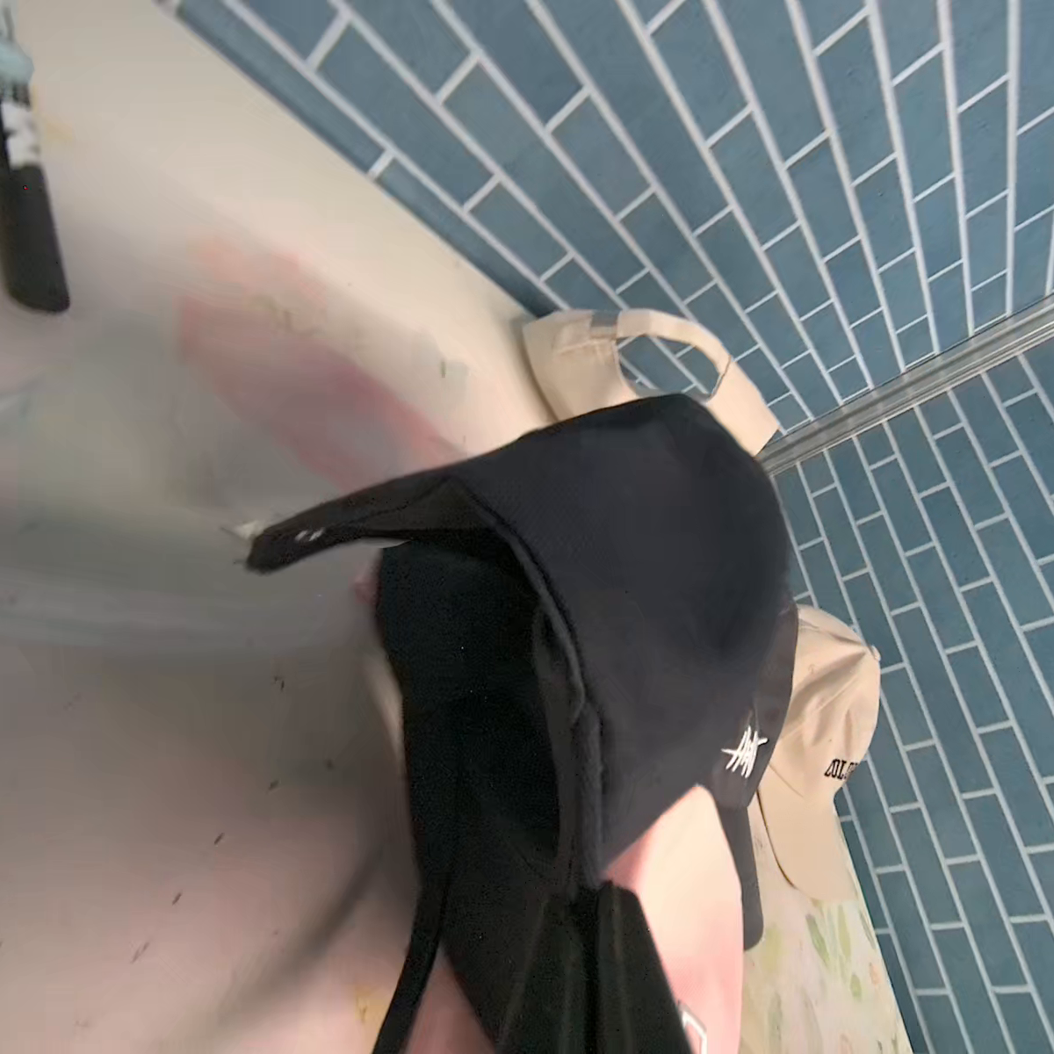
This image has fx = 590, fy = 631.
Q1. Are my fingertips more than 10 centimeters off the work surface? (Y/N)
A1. Y.

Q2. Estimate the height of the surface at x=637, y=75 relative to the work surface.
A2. 15.1 centimeters.

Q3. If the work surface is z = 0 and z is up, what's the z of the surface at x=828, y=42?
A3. 26.1 centimeters.

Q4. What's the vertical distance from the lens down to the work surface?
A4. 20.3 centimeters.

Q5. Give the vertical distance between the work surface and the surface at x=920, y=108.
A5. 31.0 centimeters.

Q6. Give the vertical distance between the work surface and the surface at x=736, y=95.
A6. 19.9 centimeters.

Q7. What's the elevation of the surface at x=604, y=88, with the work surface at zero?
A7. 13.0 centimeters.

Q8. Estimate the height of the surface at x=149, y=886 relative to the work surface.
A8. 0.0 centimeters.

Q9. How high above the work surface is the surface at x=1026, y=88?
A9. 38.3 centimeters.

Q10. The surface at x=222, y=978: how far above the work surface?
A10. 0.0 centimeters.

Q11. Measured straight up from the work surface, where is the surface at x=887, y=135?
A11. 28.5 centimeters.

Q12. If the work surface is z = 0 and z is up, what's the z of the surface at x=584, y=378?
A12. 4.2 centimeters.

